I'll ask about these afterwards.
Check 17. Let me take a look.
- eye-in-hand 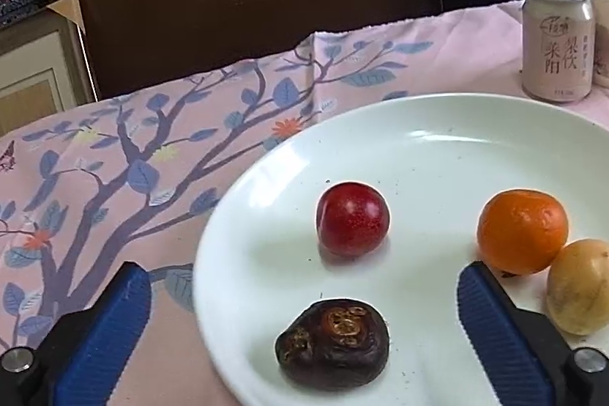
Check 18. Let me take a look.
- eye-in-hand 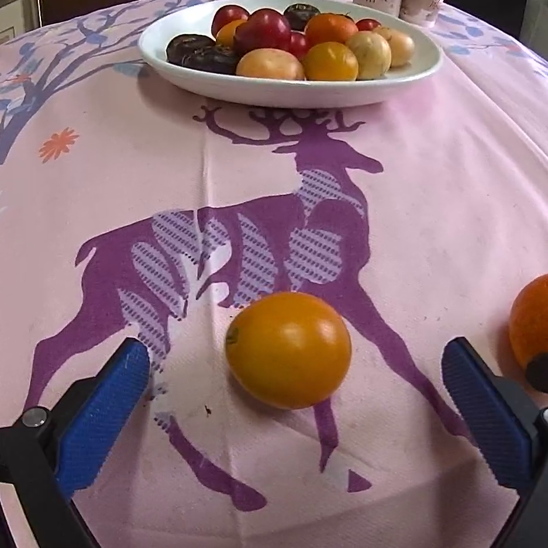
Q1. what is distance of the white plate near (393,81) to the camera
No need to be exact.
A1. Its depth is about 0.20 meters.

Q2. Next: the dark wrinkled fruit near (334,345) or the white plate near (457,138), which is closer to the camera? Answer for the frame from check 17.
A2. The dark wrinkled fruit, it seems.

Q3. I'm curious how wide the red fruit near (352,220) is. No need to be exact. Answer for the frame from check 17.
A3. Somewhere near 0.04 meters.

